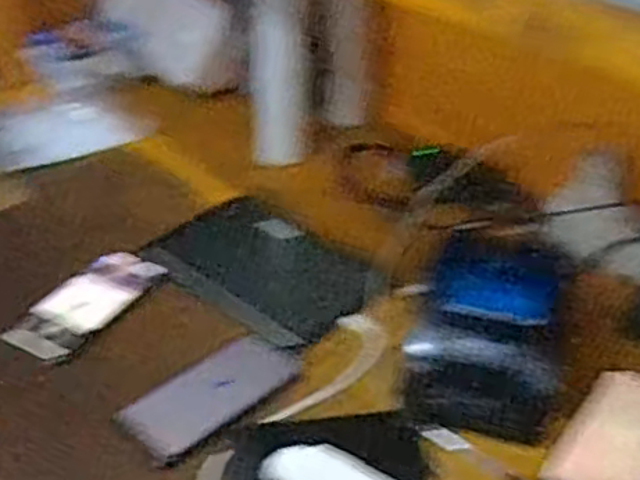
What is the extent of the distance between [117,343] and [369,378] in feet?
0.808

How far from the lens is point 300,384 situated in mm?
758

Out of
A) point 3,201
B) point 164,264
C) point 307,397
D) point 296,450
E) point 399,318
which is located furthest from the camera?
point 3,201

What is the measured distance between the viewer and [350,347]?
0.796 metres

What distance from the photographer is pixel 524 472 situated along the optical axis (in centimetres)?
68.1

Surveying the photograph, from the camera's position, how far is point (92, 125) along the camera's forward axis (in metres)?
1.082

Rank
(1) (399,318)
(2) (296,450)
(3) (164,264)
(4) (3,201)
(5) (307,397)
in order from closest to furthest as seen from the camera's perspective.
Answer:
(2) (296,450) → (5) (307,397) → (1) (399,318) → (3) (164,264) → (4) (3,201)

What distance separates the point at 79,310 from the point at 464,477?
0.398 meters

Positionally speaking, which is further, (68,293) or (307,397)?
(68,293)

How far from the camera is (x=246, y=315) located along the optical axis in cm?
83.8

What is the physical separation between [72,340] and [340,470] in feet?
1.027

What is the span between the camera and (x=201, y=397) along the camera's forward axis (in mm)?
732

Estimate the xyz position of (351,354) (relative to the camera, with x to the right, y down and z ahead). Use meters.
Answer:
(0.029, 0.109, 0.787)

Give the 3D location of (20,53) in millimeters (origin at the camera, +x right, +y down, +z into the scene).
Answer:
(-460, -287, 1222)

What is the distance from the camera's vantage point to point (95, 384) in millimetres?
753

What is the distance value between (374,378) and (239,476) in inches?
6.31

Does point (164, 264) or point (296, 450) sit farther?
point (164, 264)

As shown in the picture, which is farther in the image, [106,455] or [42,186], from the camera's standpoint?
[42,186]

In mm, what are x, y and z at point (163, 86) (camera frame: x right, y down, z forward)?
(-233, -228, 1201)

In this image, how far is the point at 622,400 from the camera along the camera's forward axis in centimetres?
75.1

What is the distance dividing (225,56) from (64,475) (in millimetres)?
685

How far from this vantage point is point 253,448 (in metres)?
0.700

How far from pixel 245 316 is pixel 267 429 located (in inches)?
5.88
